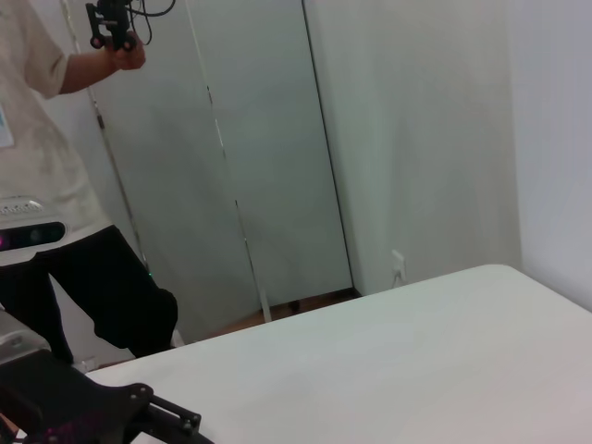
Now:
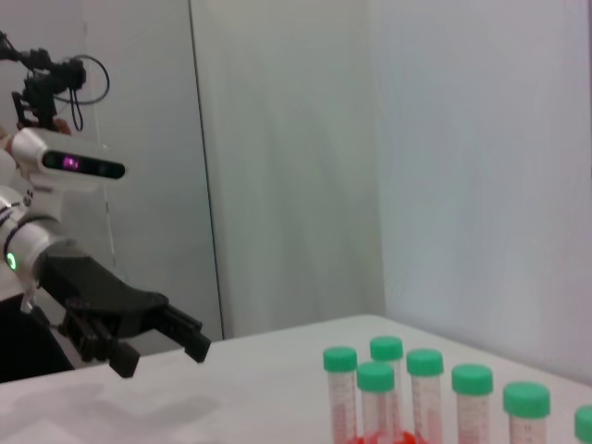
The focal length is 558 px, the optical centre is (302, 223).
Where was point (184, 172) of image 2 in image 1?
[286, 53]
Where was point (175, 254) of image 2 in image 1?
[284, 145]
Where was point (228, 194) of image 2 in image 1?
[335, 78]
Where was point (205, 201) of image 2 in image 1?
[312, 83]
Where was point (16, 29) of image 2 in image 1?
out of view
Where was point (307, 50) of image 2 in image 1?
out of view
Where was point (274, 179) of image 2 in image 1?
[384, 65]
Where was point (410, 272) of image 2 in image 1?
[557, 225]
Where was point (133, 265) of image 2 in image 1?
[243, 158]
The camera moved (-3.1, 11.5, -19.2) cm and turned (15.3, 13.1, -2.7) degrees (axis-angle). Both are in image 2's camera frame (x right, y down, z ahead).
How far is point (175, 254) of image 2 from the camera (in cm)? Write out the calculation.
Same point in image 1: (284, 145)
Lens distortion: small
With the camera's turn undone = (284, 145) rotated by (-15.3, -13.1, 2.7) degrees = (153, 292)
Parallax in y = 292 - 254 = 38 px
Pixels from centre = 292 - 223 = 69 px
Depth = (focal length × move down - pixels from centre × move ahead) / parallax = (558 × 11.5 - 69 × (-19.2)) / 38 = (6417 - (-1324.8)) / 38 = 7741.8 / 38 = 203.7 cm
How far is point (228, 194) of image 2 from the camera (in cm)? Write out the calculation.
Same point in image 1: (335, 78)
Lens distortion: small
With the camera's turn undone = (335, 78) rotated by (-15.3, -13.1, 2.7) degrees = (210, 229)
Parallax in y = 229 - 194 = 35 px
Pixels from centre = 229 - 223 = 6 px
Depth = (focal length × move down - pixels from centre × move ahead) / parallax = (558 × 11.5 - 6 × (-19.2)) / 35 = (6417 - (-115.2)) / 35 = 6532.2 / 35 = 186.6 cm
